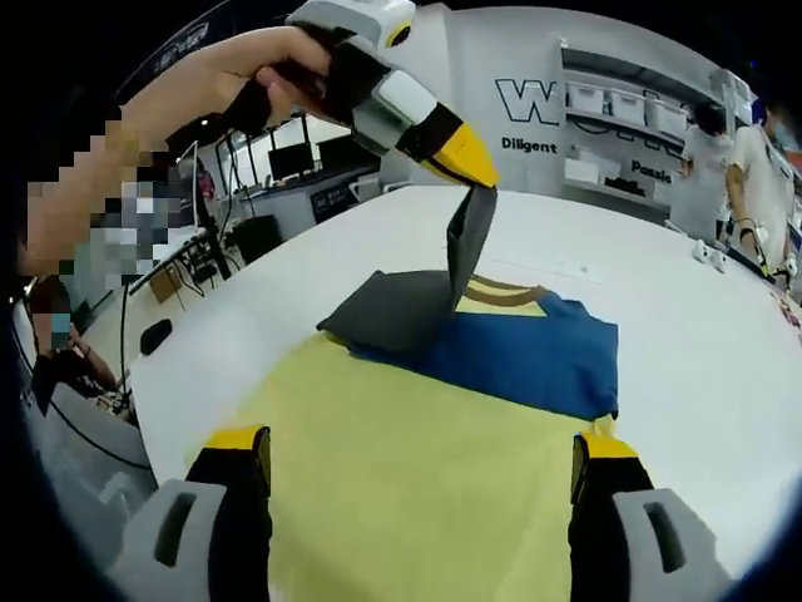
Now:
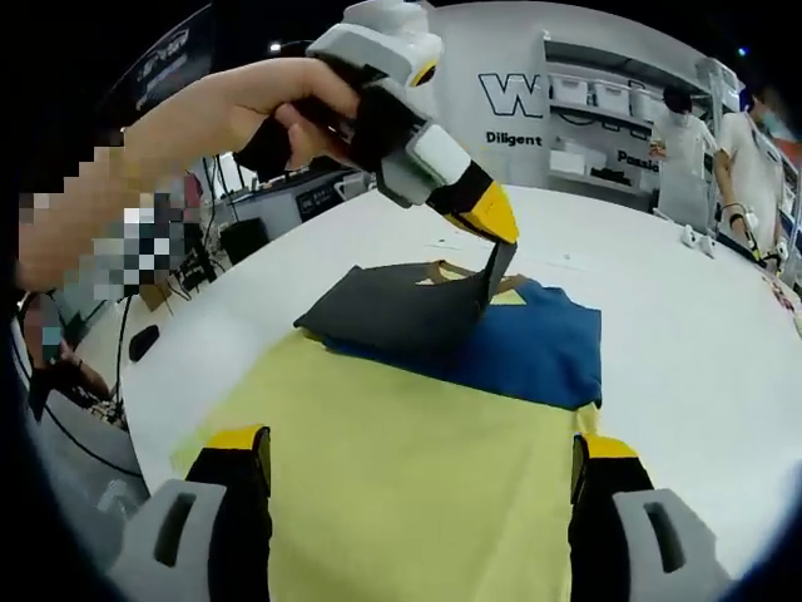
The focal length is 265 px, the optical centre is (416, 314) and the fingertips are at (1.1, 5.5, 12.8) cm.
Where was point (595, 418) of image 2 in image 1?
[611, 429]
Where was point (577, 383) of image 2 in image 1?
[594, 394]
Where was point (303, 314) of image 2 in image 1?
[327, 317]
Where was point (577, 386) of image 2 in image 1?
[594, 398]
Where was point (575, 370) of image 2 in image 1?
[593, 382]
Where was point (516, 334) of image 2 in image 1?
[537, 345]
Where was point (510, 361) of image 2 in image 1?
[529, 371]
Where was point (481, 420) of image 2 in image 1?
[500, 430]
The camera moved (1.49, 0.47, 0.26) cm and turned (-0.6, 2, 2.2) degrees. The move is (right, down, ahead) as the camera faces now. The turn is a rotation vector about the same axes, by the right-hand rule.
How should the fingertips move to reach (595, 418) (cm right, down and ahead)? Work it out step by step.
Match in image 1: (611, 429)
Lens distortion: too large to triangulate
Depth by eye ~ 16.6 cm
Right of the camera ~ 14.4 cm
Down from the camera ~ 8.4 cm
Offset = (right, down, depth) - fingertips = (14.4, 8.4, 16.6) - (1.1, 5.5, 12.8) = (13.3, 2.9, 3.8) cm
Would closing now pinch that exact spot? no
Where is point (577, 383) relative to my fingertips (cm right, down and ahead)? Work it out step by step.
Match in image 1: (594, 394)
Lens distortion: too large to triangulate
Depth by eye ~ 19.8 cm
Right of the camera ~ 14.2 cm
Down from the camera ~ 6.1 cm
Offset = (right, down, depth) - fingertips = (14.2, 6.1, 19.8) - (1.1, 5.5, 12.8) = (13.1, 0.6, 7.0) cm
Would closing now pinch that exact spot? no
